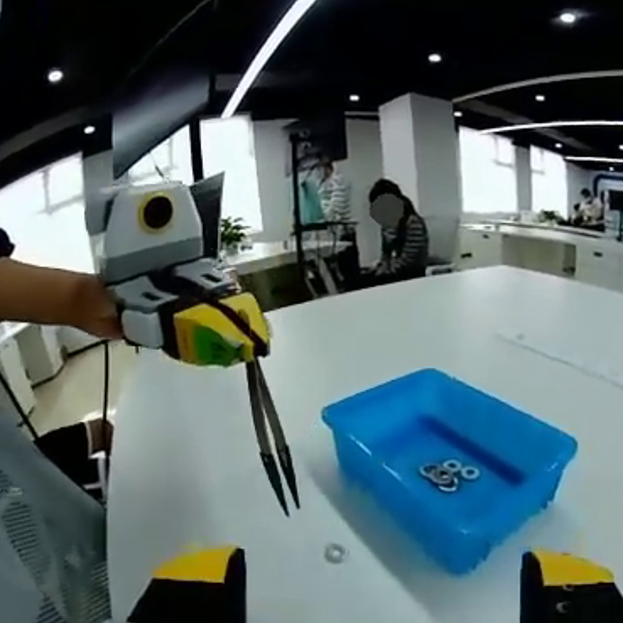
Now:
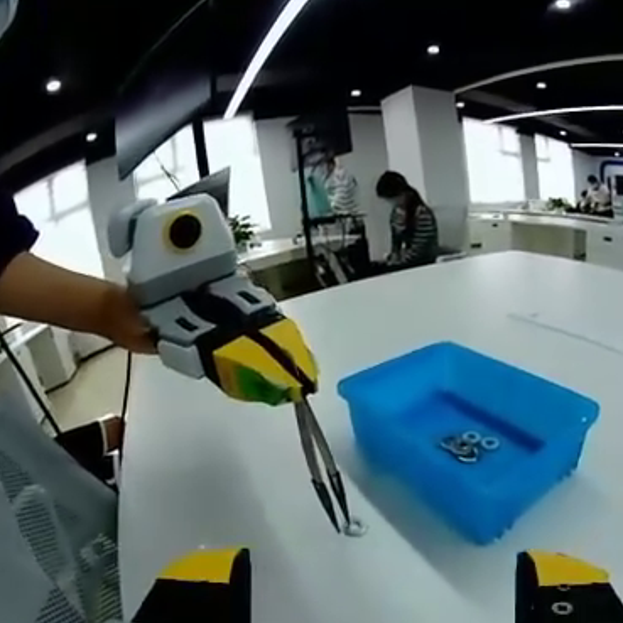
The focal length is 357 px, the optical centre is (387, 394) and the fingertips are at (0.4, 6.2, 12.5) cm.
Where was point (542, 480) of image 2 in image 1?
[519, 513]
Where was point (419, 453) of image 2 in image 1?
[400, 481]
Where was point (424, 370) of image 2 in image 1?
[408, 397]
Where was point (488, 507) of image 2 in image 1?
[465, 537]
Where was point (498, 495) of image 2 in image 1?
[476, 526]
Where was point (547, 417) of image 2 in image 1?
[528, 451]
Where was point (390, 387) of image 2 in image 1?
[374, 414]
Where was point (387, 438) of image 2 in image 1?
[369, 465]
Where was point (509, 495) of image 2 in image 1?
[486, 526]
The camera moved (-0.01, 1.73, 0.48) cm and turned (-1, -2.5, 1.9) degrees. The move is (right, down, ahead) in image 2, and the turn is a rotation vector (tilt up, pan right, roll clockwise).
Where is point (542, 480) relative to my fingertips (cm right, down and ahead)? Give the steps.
In image 1: (519, 513)
Lens distortion: too large to triangulate
Depth by eye ≈ 19.6 cm
Right of the camera ≈ 9.3 cm
Down from the camera ≈ 5.2 cm
From the fingertips = (right, down, depth) - fingertips = (9.3, 5.2, 19.6) - (0.4, 6.2, 12.5) = (8.9, -1.0, 7.1) cm
Between the fingers? no
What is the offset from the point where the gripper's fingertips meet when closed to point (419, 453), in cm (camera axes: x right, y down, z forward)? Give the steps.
In image 1: (400, 481)
Lens distortion: too large to triangulate
Depth by eye ≈ 21.2 cm
Right of the camera = (x - centre x) * depth / focal length = (419 - 387) * 21.2 / 357 = 1.9 cm
Down from the camera = (y - centre y) * depth / focal length = (453 - 394) * 21.2 / 357 = 3.5 cm
From the fingertips = (right, down, depth) - fingertips = (1.9, 3.5, 21.2) - (0.4, 6.2, 12.5) = (1.5, -2.7, 8.7) cm
Between the fingers? no
